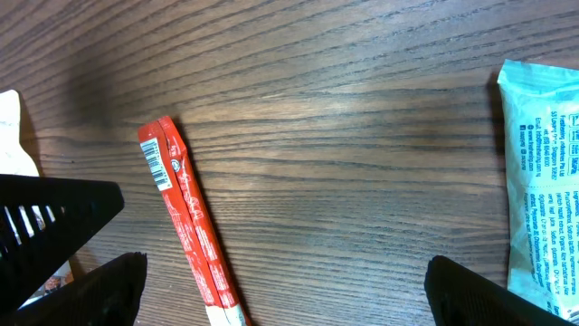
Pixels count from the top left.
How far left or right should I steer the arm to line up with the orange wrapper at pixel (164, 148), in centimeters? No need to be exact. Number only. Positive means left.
7
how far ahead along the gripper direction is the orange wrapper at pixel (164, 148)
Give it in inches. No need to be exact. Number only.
4
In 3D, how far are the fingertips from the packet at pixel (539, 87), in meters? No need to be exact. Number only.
0.11
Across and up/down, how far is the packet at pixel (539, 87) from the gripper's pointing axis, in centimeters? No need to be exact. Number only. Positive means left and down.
[-9, -5]
